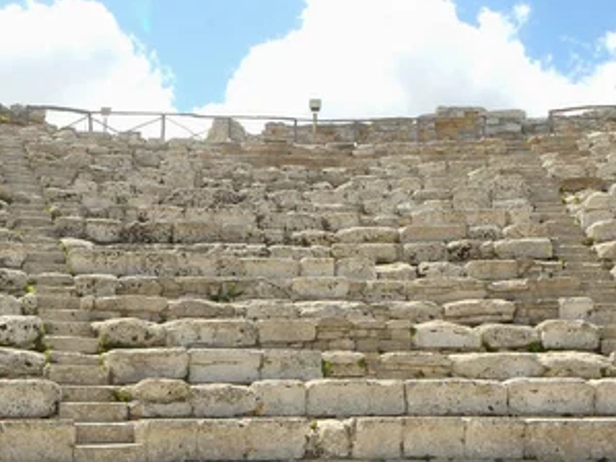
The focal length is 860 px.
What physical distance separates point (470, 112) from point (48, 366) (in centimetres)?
1570

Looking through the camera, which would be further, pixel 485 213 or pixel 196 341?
pixel 485 213

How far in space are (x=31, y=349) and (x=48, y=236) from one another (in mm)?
2936

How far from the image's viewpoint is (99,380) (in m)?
7.95

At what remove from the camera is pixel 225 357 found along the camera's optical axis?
856 cm

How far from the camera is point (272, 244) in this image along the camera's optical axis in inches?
463

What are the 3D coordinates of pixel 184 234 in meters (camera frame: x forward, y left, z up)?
(11.44, 1.65, -0.04)

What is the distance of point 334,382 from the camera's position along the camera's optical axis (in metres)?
8.41

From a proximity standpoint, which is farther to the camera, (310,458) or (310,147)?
(310,147)

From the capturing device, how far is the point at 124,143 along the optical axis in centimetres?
1654

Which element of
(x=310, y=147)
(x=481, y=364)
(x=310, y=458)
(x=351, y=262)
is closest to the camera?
(x=310, y=458)

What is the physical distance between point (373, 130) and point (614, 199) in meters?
8.42

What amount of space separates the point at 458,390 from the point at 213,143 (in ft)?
34.2

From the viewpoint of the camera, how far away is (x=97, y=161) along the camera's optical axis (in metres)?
14.7

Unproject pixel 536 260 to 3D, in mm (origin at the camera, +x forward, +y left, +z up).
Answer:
(11612, -2961, -404)

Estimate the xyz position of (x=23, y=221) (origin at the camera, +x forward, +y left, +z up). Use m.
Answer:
(10.91, 3.69, 0.13)

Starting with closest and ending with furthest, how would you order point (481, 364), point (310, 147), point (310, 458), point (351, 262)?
point (310, 458) → point (481, 364) → point (351, 262) → point (310, 147)

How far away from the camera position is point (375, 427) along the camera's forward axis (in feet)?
25.9

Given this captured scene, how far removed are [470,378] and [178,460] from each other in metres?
3.38

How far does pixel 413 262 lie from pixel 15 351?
5729 millimetres

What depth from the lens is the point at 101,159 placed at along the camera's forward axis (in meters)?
14.8

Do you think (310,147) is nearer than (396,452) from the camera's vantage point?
No

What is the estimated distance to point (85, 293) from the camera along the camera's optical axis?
30.7 ft
